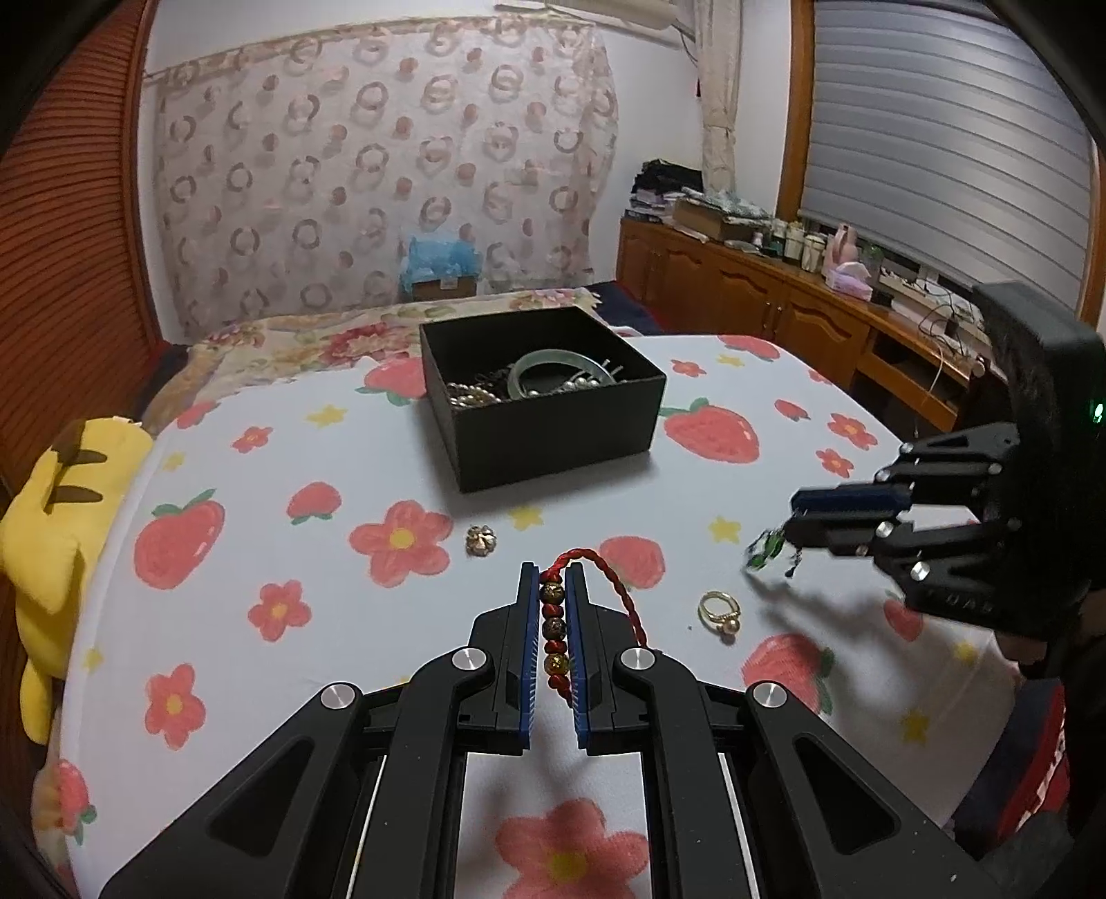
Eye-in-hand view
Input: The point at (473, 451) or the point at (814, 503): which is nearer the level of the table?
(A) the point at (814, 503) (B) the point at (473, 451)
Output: (B) the point at (473, 451)
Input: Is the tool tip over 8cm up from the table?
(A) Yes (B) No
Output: (B) No
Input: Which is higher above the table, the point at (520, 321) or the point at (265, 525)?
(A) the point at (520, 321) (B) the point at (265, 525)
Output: (A) the point at (520, 321)
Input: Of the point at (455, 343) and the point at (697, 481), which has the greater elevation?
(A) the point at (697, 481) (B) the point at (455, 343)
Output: (B) the point at (455, 343)
